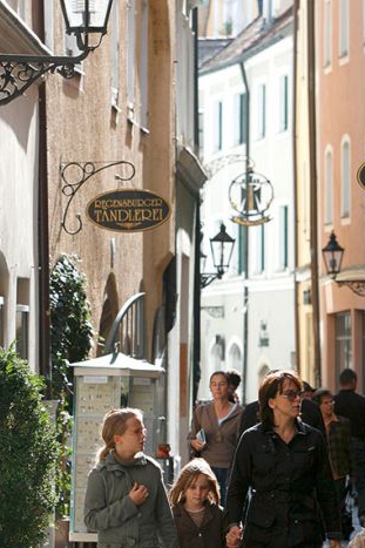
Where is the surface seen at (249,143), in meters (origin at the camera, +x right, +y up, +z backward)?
(1.83, 3.56, -58.61)

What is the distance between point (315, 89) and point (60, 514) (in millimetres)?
33753

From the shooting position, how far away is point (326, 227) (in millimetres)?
46810

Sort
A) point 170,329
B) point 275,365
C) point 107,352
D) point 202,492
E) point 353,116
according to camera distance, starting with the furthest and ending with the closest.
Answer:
1. point 275,365
2. point 353,116
3. point 170,329
4. point 107,352
5. point 202,492

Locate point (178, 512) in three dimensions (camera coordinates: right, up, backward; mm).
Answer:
(-19, -1283, -11479)

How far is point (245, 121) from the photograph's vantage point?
59.2m

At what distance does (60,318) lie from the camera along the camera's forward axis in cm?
2017

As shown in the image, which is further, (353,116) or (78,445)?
(353,116)

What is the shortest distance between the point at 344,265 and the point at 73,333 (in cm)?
2457

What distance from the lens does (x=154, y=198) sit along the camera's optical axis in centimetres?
2046

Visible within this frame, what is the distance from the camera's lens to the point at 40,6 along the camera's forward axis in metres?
19.4

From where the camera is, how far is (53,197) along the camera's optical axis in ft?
66.1

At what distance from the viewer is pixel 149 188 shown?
94.0 feet

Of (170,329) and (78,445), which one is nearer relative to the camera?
(78,445)

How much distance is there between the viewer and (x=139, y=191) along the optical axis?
2041cm

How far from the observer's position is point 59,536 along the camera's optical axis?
52.0 ft

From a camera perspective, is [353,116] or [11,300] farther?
[353,116]

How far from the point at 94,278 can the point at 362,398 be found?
3.69 m

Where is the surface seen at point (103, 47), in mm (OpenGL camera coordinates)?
(-873, 2513, -23784)

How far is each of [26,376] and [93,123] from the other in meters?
11.3

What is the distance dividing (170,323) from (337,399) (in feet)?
24.0

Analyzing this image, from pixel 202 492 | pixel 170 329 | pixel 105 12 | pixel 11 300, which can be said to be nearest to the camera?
pixel 202 492

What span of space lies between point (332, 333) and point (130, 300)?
91.9ft
